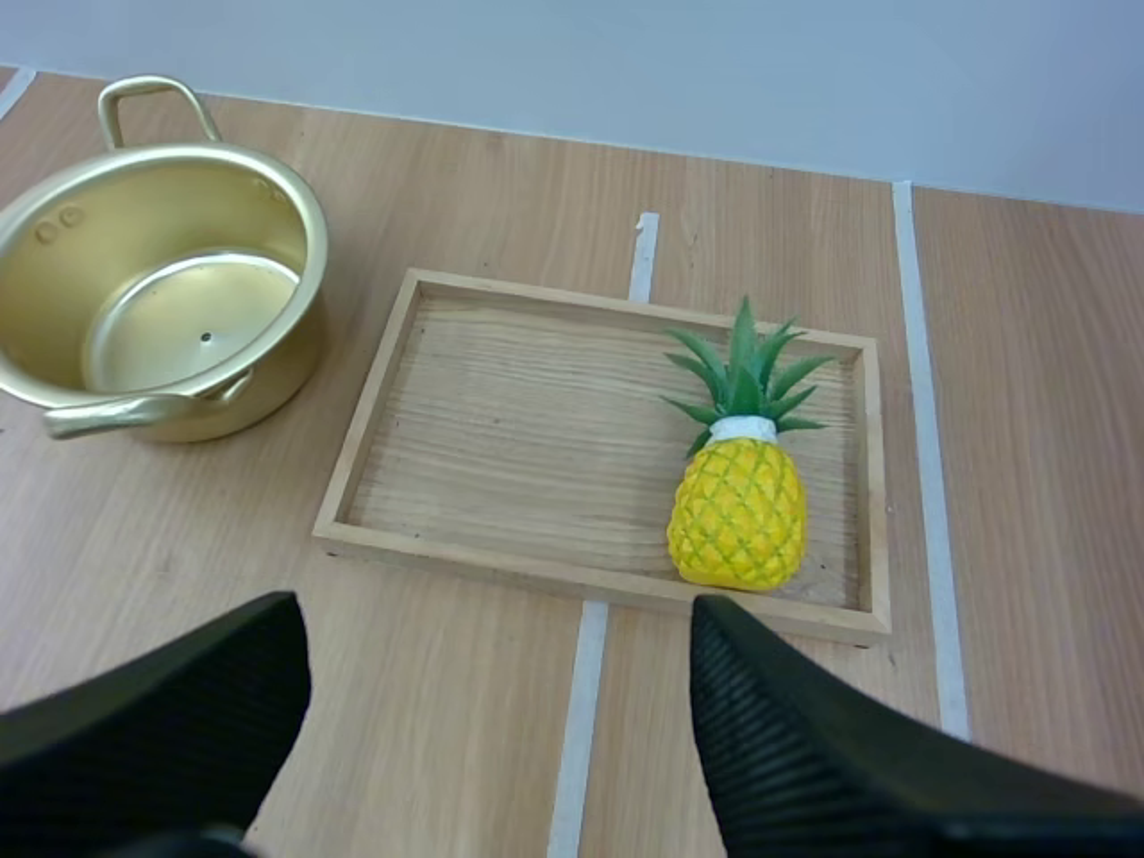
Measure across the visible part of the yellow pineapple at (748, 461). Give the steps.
Real span: about 12.8 cm
Opposite edges: (747, 589), (750, 308)
Span in pixels = sqrt((750 - 747)^2 + (589 - 308)^2) = 281 px
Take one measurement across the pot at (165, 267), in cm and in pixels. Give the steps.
Real span: about 19.0 cm
Opposite edges: (163, 77), (163, 440)
Span in pixels = 440 - 77 = 363 px
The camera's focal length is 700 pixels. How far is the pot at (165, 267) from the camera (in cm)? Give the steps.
Depth = focal length * real span / span in pixels = 700 * 19.0 / 363 = 36.6 cm
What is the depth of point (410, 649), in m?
0.31
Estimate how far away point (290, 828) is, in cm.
27.9
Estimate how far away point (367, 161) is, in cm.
45.4
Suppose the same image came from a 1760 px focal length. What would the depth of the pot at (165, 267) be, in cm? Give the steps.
Depth = focal length * real span / span in pixels = 1760 * 19.0 / 363 = 92.1 cm
